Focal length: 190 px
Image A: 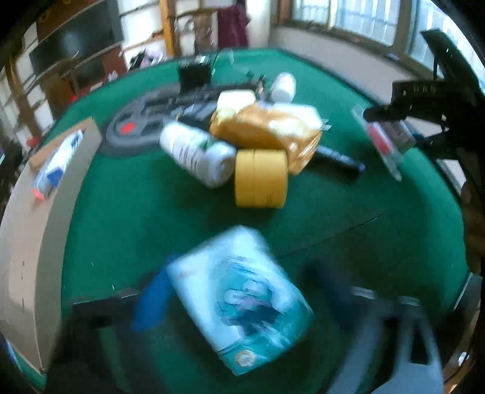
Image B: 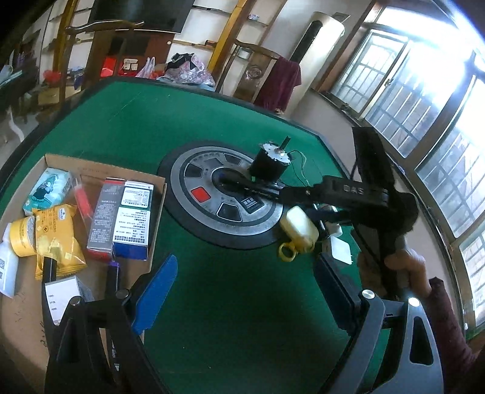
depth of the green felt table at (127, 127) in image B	278 mm.
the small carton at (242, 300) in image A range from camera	81 mm.
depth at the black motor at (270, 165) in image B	295 mm.
